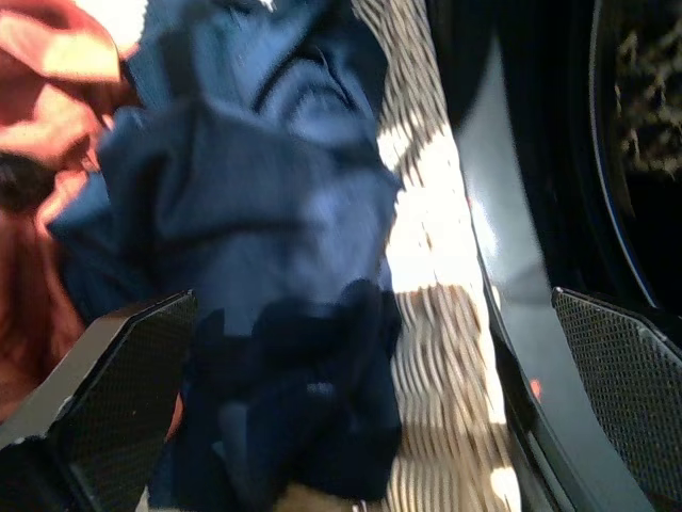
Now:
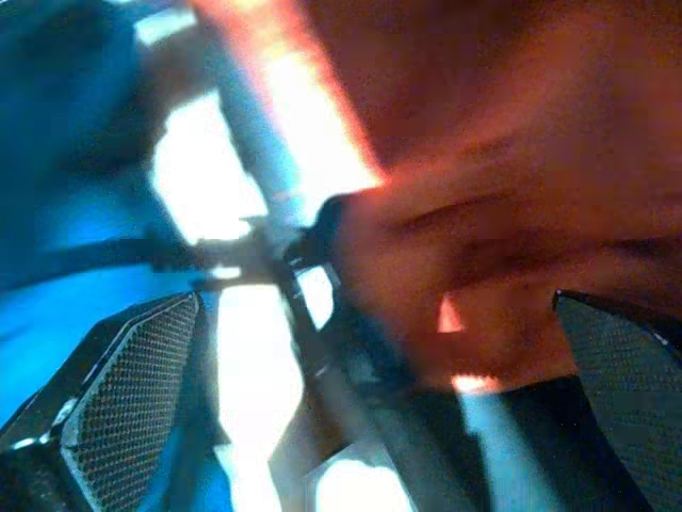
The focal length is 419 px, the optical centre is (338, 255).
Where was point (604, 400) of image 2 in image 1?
on the gripper
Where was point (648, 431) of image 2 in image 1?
on the gripper
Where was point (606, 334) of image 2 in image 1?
on the gripper
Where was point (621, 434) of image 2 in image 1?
on the gripper
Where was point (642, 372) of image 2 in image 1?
on the gripper
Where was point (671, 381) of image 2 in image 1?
on the gripper
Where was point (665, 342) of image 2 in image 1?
on the gripper
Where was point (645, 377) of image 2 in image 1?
on the gripper
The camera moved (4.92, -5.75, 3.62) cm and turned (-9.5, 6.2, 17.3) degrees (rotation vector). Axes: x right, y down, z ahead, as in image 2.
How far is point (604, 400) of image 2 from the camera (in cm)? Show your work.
In image 1: it moves with the camera, so can't triangulate
Estimated depth ~ 8.5 cm
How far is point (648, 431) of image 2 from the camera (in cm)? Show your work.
In image 1: it moves with the camera, so can't triangulate
Estimated depth ~ 7.4 cm
